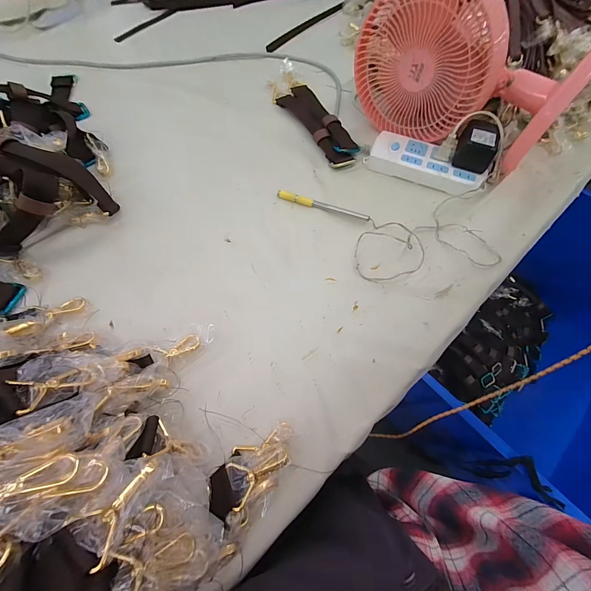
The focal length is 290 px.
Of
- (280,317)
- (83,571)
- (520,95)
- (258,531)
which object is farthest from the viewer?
(520,95)

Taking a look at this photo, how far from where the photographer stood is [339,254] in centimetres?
41.6

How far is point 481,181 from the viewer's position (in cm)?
44.8

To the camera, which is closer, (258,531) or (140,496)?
(140,496)

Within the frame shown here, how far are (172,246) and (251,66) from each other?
45.9 centimetres

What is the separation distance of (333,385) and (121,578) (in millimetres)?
227

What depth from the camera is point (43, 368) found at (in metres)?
0.248

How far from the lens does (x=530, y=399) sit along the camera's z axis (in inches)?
42.77

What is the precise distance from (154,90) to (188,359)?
22.28 inches

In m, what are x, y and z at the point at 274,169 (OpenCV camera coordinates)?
(-0.035, -0.214, 0.493)

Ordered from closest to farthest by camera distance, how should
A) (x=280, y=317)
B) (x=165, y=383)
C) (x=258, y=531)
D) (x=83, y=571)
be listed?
(x=83, y=571), (x=258, y=531), (x=165, y=383), (x=280, y=317)

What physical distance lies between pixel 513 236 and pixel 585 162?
25.3 centimetres

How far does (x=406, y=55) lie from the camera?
44.1 centimetres

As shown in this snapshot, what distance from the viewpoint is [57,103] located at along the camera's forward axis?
0.523m

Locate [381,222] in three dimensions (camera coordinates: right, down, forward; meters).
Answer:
(0.133, -0.113, 0.450)

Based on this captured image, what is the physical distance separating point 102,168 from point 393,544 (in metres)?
0.609

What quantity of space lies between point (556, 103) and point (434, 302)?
28.5 centimetres

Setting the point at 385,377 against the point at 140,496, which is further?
the point at 385,377

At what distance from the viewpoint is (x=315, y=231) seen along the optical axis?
436 millimetres

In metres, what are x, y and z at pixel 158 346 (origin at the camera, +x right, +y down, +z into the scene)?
(-0.159, 0.060, 0.338)

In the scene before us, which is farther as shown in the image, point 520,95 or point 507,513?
point 520,95

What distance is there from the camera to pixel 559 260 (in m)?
1.017

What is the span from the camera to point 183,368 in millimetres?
338
